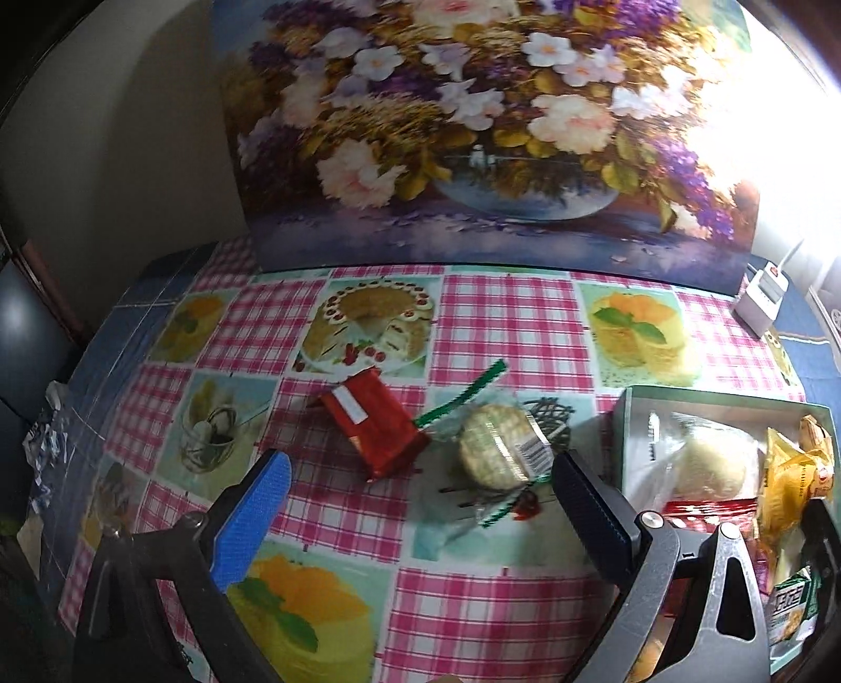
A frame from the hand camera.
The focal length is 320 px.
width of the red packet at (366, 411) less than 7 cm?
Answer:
yes
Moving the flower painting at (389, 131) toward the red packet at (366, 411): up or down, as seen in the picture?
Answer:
down
